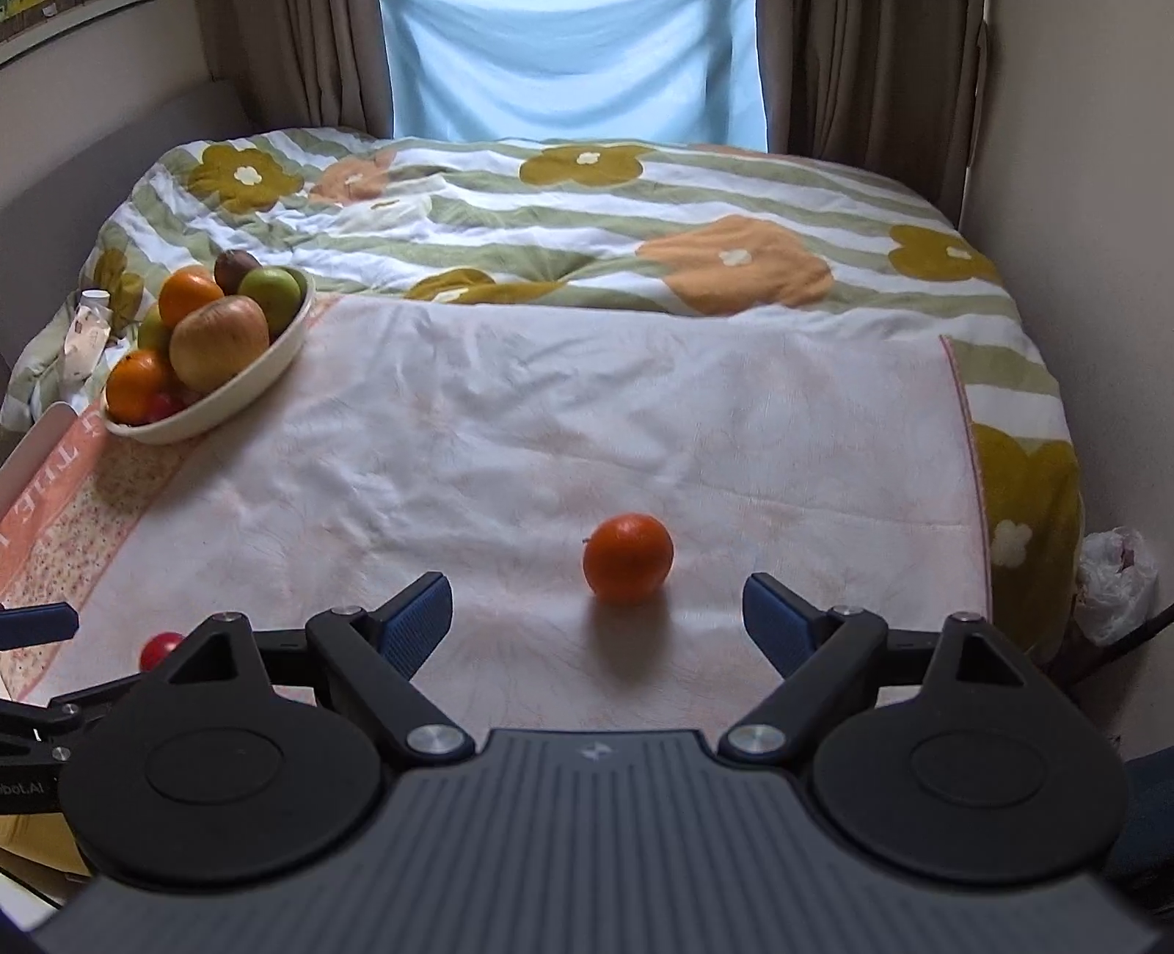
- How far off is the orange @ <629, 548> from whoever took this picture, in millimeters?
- 203 millimeters
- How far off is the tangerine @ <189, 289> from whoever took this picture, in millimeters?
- 309 millimeters
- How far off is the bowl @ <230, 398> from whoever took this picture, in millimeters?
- 292 millimeters
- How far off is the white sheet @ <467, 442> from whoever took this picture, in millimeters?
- 286 millimeters
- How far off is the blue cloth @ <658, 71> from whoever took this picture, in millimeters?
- 1258 millimeters
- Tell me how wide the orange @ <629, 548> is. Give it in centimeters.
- 3.5 centimeters
